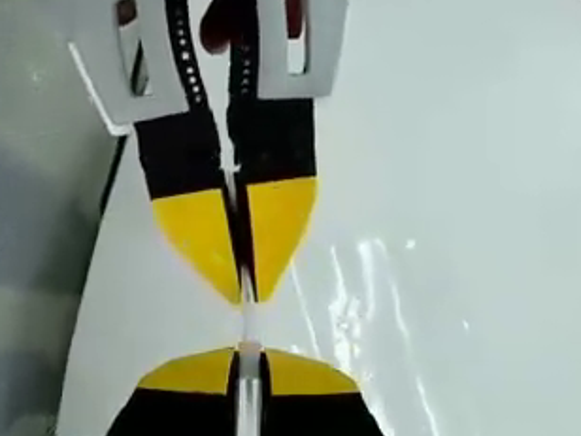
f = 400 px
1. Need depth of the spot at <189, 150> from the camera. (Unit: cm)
11.3 centimeters
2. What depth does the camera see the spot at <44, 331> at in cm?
19.5 centimeters
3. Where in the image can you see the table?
<529, 202>
